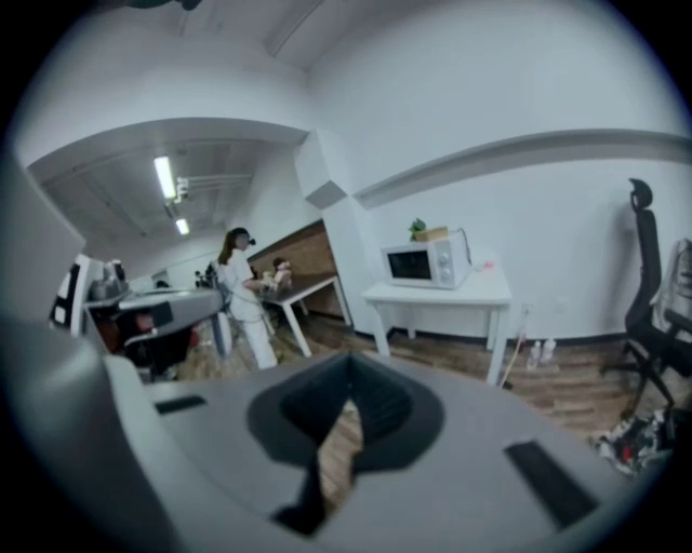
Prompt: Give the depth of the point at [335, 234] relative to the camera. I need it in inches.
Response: It's roughly 61.7 in from the lens.

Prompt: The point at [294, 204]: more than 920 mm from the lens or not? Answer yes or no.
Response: yes

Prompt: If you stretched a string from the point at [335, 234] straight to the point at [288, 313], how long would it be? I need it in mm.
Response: About 913 mm.

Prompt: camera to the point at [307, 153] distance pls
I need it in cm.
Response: Around 124.5 cm.

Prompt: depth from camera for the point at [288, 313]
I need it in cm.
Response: It's about 152.2 cm away.

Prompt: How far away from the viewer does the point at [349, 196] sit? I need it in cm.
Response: It's 133.1 cm away.

